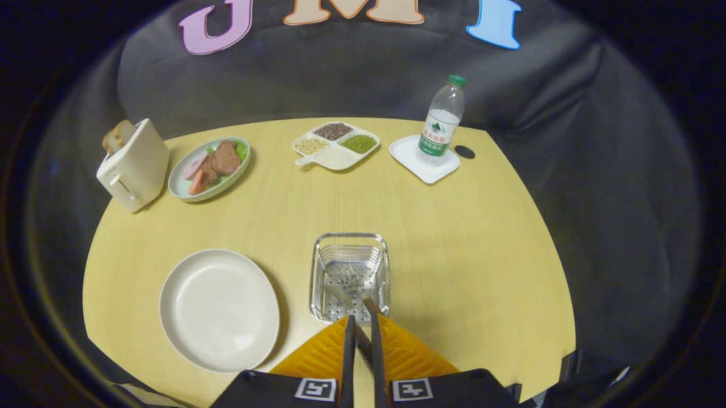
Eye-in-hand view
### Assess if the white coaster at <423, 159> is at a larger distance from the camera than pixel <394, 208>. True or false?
true

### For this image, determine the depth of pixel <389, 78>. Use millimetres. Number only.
567

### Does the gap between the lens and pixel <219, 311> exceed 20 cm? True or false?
true

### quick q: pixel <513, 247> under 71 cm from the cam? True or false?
true

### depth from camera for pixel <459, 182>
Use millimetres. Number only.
457

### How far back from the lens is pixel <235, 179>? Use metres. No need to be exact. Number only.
0.42

